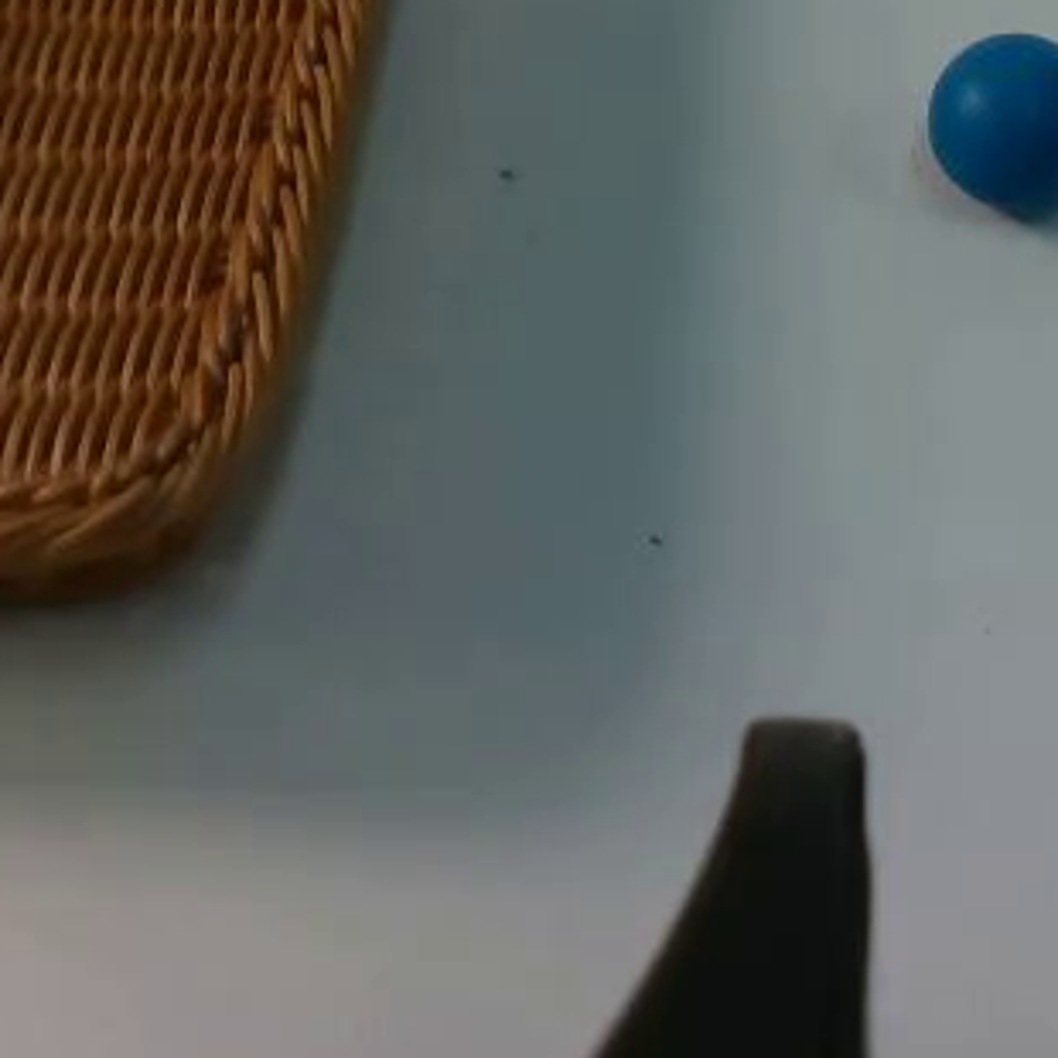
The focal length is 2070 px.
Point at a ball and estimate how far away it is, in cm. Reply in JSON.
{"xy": [1018, 117], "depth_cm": 50.0}
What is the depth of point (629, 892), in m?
0.411
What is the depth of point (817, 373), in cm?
49.5
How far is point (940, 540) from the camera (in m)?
0.464
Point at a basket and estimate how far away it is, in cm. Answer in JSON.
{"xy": [325, 158], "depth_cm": 48.4}
